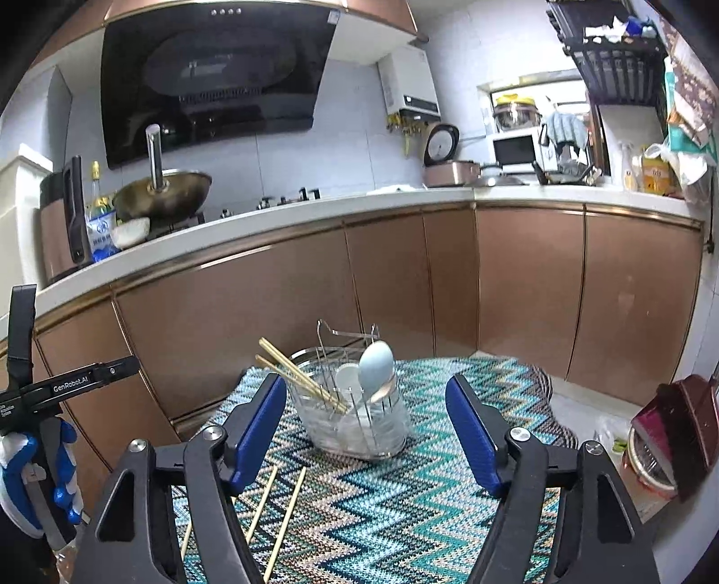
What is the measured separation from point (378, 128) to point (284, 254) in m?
1.14

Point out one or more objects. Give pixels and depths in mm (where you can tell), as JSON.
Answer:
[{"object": "zigzag mat", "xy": [405, 508], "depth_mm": 248}, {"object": "pale blue spoon", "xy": [376, 364], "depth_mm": 267}, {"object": "wok", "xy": [162, 193], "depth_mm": 507}, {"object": "wire utensil holder", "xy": [355, 418]}, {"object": "white spoon", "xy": [348, 375], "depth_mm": 313}, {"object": "white counter", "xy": [315, 216], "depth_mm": 607}]

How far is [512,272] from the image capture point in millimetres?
937

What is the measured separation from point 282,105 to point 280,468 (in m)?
1.20

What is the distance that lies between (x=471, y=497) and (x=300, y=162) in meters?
1.29

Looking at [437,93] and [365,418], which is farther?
[437,93]

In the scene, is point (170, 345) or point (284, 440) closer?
point (284, 440)

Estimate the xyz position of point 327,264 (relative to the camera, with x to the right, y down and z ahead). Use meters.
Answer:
(-0.093, -0.099, 0.662)

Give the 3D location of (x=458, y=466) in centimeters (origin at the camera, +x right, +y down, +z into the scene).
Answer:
(11.5, 20.0, 28.9)

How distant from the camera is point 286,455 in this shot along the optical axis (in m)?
0.35

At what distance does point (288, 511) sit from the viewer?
9.92 inches

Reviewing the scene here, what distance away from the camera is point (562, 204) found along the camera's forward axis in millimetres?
687

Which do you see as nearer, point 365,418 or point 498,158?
point 365,418

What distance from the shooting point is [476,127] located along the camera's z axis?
1305 millimetres

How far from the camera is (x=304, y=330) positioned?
2.164 feet

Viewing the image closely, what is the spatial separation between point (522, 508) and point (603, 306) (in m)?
0.97

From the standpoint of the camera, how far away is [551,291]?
82.3cm

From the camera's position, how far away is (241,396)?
1.637 ft
